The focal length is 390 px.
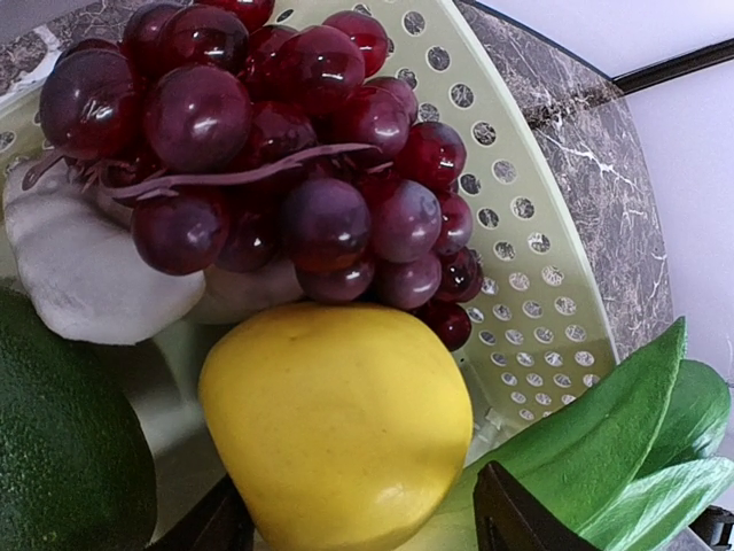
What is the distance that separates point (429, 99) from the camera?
126 millimetres

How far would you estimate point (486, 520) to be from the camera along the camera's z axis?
83 mm

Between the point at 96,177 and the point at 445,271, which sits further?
the point at 445,271

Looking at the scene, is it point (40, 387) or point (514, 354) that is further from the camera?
point (514, 354)

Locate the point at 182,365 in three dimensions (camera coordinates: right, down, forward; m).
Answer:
(-0.060, 0.031, 0.125)

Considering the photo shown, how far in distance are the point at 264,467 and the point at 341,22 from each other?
0.350ft

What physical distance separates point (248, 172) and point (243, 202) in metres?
0.013

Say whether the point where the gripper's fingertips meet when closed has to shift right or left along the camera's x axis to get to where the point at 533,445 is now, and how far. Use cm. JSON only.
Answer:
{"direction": "right", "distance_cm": 5.2}

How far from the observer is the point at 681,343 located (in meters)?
0.102

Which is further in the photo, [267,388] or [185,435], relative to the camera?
[185,435]

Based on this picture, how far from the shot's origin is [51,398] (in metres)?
0.060

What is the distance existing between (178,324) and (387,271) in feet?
0.246

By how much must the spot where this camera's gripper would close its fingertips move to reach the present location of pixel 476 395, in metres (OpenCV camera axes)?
(0.064, 0.011, 0.112)

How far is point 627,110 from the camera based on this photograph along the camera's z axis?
0.509 metres

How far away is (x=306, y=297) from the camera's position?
105 millimetres

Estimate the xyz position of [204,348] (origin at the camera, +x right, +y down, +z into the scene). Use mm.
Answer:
(-53, 25, 130)

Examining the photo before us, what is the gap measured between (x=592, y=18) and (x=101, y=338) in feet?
1.802

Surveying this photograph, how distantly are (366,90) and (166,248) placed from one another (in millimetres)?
60

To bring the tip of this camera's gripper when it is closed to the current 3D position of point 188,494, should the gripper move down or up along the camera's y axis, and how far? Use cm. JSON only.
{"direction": "down", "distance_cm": 2.4}

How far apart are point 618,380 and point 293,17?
168mm

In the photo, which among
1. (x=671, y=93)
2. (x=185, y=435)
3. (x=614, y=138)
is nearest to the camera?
(x=185, y=435)

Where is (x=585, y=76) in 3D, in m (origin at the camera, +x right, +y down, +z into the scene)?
(0.293, -0.257, 0.400)

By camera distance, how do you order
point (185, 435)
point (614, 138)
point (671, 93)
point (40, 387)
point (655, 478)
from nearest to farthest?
point (40, 387) → point (655, 478) → point (185, 435) → point (614, 138) → point (671, 93)

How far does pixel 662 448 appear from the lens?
8.5cm

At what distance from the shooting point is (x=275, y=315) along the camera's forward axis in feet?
0.309

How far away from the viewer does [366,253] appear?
9.4 cm

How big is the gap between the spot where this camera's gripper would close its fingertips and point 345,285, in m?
0.052
